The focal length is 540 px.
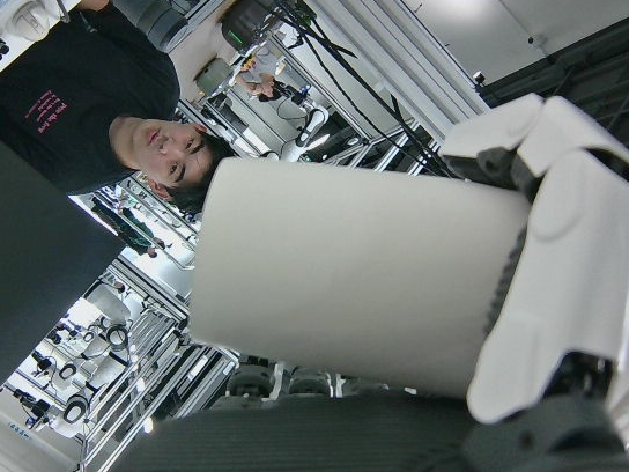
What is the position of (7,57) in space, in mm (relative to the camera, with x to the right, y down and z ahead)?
(-571, -333, 989)

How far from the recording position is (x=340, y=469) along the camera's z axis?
3.30 inches

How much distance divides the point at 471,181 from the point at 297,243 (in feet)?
0.164

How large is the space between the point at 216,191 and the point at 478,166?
0.205ft

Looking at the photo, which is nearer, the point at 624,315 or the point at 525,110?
the point at 624,315

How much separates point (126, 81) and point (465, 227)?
133.7 centimetres

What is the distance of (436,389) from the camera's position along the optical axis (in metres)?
0.127

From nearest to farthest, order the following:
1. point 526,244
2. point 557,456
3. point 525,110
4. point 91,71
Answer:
point 557,456 < point 526,244 < point 525,110 < point 91,71

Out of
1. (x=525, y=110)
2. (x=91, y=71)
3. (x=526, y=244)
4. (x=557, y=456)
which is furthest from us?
(x=91, y=71)

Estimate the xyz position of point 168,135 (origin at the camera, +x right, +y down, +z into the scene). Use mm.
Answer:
(-335, -229, 1225)

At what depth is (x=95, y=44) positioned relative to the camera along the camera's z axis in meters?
1.288

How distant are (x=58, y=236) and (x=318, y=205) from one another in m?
0.534

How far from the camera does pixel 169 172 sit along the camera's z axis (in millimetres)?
1231

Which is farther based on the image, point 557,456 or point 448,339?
point 448,339

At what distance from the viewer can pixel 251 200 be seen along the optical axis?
0.410 feet

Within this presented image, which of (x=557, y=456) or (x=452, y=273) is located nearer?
(x=557, y=456)

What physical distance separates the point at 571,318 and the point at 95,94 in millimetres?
1352

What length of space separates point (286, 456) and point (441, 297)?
0.162 ft

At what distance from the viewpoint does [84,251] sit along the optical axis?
58.6 centimetres

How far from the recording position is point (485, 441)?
81 mm

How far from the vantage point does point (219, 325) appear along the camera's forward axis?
12.7 cm

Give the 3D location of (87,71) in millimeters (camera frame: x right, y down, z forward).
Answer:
(-536, -389, 1259)

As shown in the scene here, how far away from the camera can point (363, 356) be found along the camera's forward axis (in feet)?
0.404
